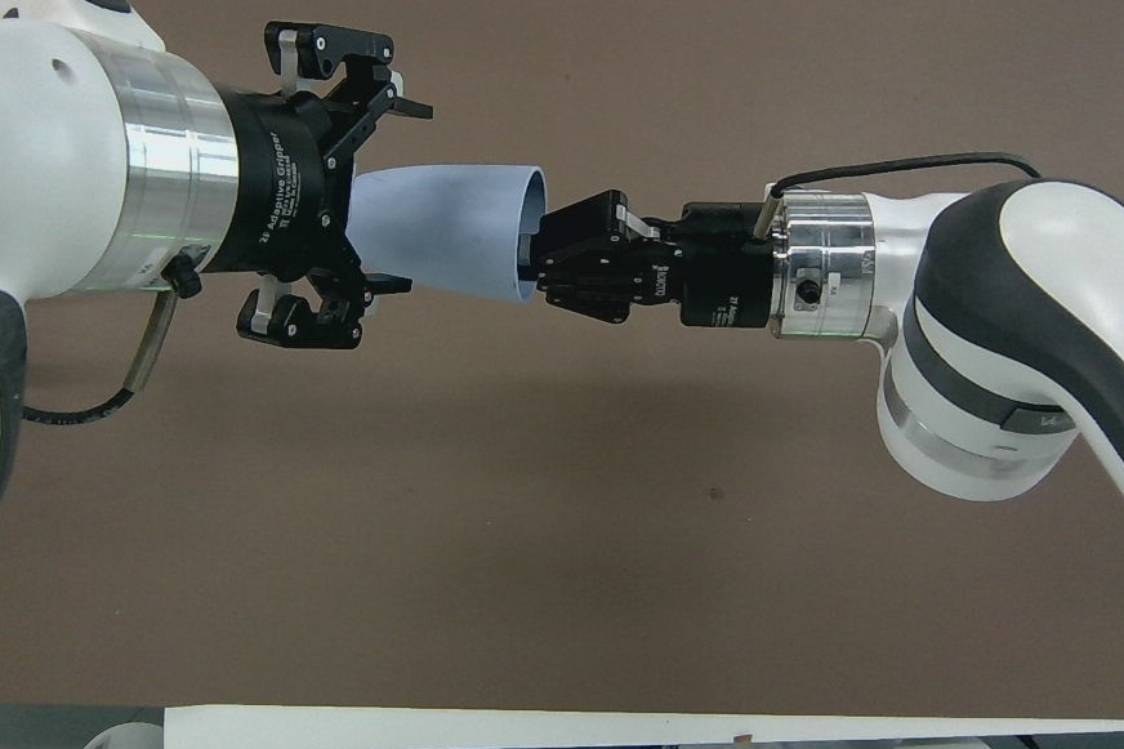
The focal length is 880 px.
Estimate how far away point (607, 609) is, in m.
0.82
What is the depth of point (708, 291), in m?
0.50
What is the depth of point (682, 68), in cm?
87.5
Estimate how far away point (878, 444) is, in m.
0.84
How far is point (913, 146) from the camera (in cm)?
87.2
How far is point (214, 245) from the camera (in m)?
0.31
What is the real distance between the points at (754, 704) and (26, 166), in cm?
78.2
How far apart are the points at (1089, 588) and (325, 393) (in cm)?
74.9
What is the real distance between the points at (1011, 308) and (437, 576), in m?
0.61
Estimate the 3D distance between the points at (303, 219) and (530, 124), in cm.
54.6
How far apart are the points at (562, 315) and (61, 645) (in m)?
0.56
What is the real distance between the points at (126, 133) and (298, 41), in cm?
12.4
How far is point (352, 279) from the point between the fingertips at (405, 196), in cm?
6.9
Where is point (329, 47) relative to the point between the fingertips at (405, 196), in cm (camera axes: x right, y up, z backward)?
-1.6, 5.4, 9.4
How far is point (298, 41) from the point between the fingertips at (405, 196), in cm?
11.8
